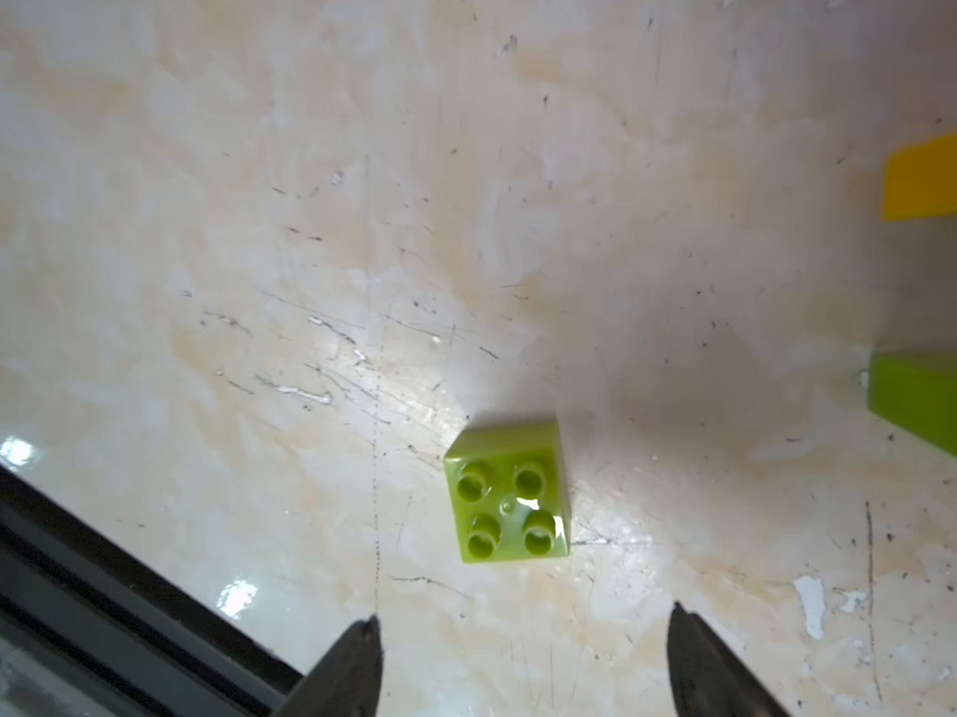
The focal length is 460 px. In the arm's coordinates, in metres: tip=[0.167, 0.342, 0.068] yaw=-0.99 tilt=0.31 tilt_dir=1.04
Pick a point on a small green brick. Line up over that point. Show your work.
Small green brick: at (499, 462)
Spot straight below the gripper: (542, 555)
Gap right in the image: about -0.012 m
Gap up in the image: about 0.023 m
Image right, in the arm's axes = (cos(yaw), sin(yaw)) = (cos(-0.99), sin(-0.99)) = (0.549, -0.836)
Image up, in the arm's axes = (-sin(yaw), cos(yaw)) = (0.836, 0.549)
Move = gap right * image right + gap up * image up = -0.012 * (0.549, -0.836) + 0.023 * (0.836, 0.549) = (0.013, 0.023) m
Target = tip + move = (0.167, 0.342) + (0.013, 0.023) = (0.180, 0.365) m
Distance to move = sqrt(0.013^2 + 0.023^2) = 0.026 m
Already lined up (within 0.02 m)? 0.026 >= 0.02, so no
